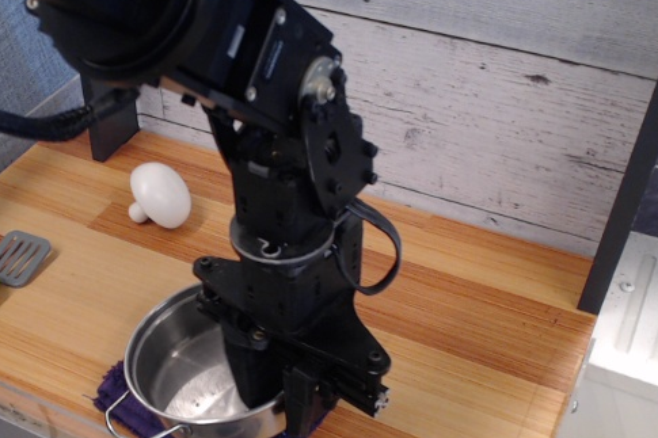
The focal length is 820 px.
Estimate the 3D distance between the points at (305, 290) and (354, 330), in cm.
2.8
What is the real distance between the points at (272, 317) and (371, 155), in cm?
7.7
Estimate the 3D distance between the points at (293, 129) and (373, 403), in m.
0.114
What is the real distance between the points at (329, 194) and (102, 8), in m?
0.123
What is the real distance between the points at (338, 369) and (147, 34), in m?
0.183
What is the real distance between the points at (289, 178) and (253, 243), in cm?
3.5
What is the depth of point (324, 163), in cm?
27.9
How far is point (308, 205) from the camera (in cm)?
29.8
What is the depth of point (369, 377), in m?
0.328
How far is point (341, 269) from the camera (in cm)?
33.9
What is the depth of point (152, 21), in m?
0.194
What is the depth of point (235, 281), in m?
0.360
